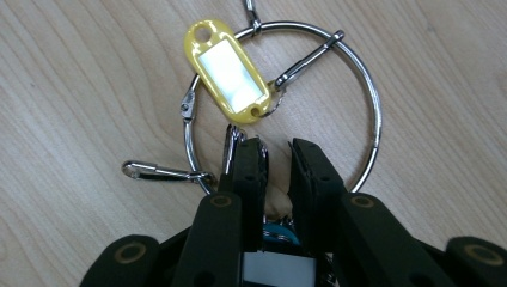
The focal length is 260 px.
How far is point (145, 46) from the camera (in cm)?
11.6
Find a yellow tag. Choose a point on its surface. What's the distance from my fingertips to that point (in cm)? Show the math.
Where the fingertips would meet: pixel (273, 158), depth ≈ 11.2 cm
Yellow tag: pixel (219, 59), depth ≈ 11.0 cm
Forward = object depth - fingertip depth = 11.0 - 11.2 = -0.2 cm
Right of the fingertips ≈ -2.3 cm
Down from the fingertips ≈ -4.2 cm
Straight-line distance = √(forward² + right² + down²) = √((-0.2)² + (-2.3)² + (-4.2)²) = 4.8 cm
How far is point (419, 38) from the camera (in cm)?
11.5
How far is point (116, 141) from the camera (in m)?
0.12
